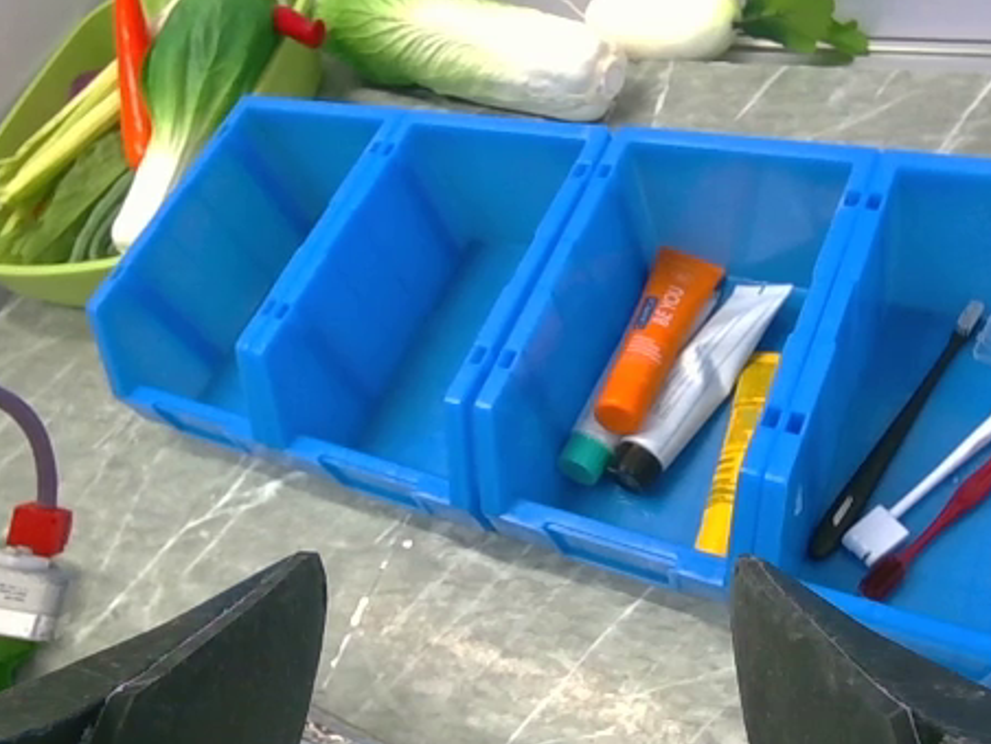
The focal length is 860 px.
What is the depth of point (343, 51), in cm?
75.0
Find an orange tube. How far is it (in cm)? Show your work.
Position in the image: (680, 286)
Opposite edges: (627, 330), (676, 355)
Size in the image = √((676 − 627)² + (355 − 330)²) = 55 px
Actual size ≈ 3.3 cm
Depth = focal length × actual size ÷ size in the image = 860 × 3.3 ÷ 55 = 51.6 cm
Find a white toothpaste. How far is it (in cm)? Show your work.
Position in the image: (709, 365)
Opposite edges: (676, 365), (725, 398)
Size in the image = √((725 − 676)² + (398 − 365)²) = 59 px
Actual size ≈ 3.6 cm
Depth = focal length × actual size ÷ size in the image = 860 × 3.6 ÷ 59 = 52.5 cm
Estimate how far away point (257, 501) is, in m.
0.60
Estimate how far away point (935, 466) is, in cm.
47.4
